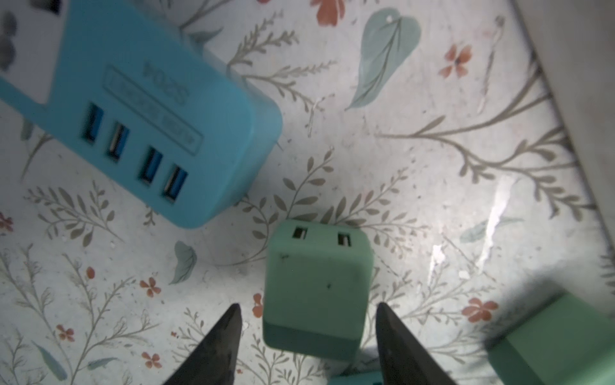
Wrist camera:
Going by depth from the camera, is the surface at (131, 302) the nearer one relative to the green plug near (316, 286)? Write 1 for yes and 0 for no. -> 0
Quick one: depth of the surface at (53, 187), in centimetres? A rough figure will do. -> 12 centimetres.
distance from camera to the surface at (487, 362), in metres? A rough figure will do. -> 0.11 metres.
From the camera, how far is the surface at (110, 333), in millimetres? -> 139 millimetres.
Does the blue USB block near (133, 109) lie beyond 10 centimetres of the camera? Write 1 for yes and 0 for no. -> 0
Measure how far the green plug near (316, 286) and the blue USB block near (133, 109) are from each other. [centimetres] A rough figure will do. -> 8 centimetres.
